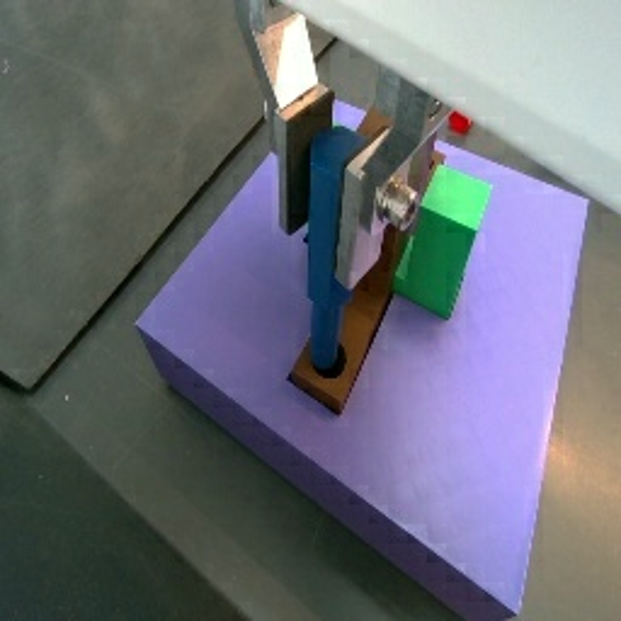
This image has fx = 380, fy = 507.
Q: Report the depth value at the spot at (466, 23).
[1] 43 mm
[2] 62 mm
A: [2]
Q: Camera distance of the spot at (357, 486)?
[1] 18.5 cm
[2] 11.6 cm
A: [1]
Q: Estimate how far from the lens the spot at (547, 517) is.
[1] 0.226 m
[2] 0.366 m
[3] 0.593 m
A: [1]
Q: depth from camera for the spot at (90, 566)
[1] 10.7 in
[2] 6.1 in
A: [2]
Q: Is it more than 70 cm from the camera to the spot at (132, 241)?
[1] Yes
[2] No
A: [2]
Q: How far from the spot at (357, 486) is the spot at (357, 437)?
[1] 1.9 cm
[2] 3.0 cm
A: [1]
